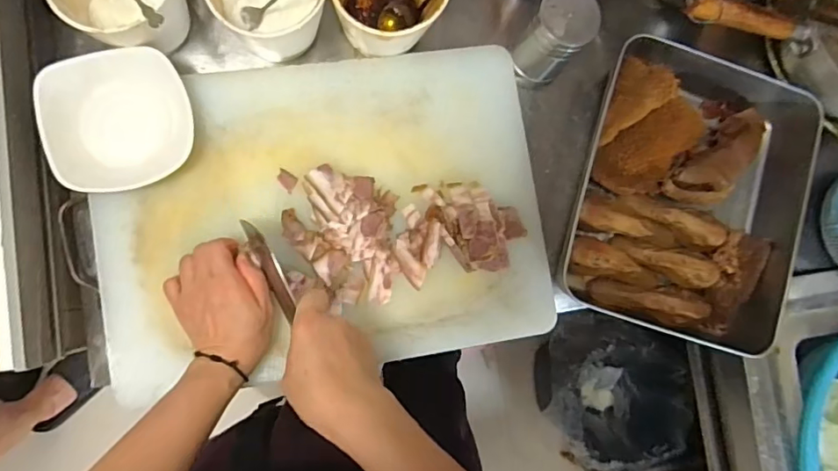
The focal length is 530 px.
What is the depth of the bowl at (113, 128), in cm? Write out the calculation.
Endpoints: (35, 116), (193, 116)
Real size ≈ 14.8 cm
Size in the image = 193 − 35 = 158 px
Distance from the camera = focal length × real size / size in the image = 530 × 14.8 / 158 = 49.6 cm
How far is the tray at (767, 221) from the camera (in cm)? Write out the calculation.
Endpoints: (729, 60), (656, 330)
Real size ≈ 31.1 cm
Size in the image = √((729 − 656)² + (330 − 60)²) = 280 px
Distance from the camera = focal length × real size / size in the image = 530 × 31.1 / 280 = 58.9 cm
